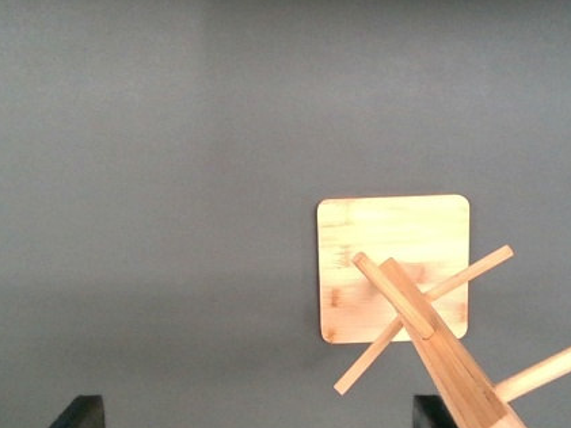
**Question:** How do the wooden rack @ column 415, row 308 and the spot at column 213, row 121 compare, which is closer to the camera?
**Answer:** The wooden rack @ column 415, row 308.

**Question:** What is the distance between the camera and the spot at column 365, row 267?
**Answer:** 32.3 cm.

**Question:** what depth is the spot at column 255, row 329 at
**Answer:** 59.0 cm.

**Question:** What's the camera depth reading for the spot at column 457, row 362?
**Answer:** 30.4 cm.

